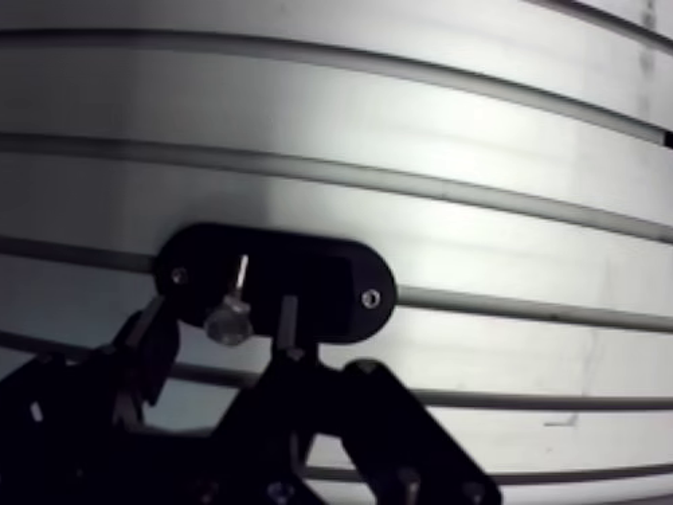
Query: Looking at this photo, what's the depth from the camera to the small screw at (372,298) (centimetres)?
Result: Approximately 22 cm.
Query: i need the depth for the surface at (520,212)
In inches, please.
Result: Roughly 9 in.
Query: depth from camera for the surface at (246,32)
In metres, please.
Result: That's 0.20 m.
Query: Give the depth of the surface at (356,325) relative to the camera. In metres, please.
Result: Approximately 0.22 m.
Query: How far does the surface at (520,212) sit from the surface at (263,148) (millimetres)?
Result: Looks like 120 mm.
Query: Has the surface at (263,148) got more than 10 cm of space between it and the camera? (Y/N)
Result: Y
